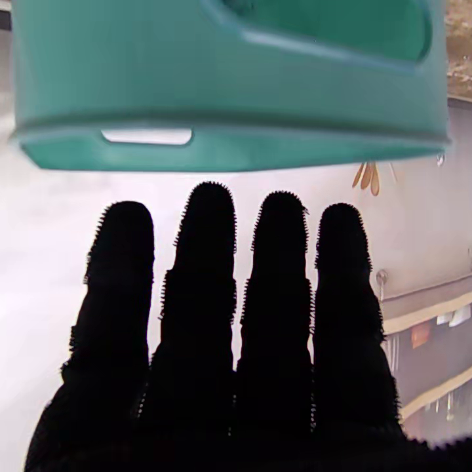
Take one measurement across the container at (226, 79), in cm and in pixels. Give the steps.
Real size ≈ 13.8 cm
Edge pixels: (14, 86), (446, 86)
Size in pixels = 446 - 14 = 432 px
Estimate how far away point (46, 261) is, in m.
0.415
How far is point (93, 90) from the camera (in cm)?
8.1
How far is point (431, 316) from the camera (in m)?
0.785
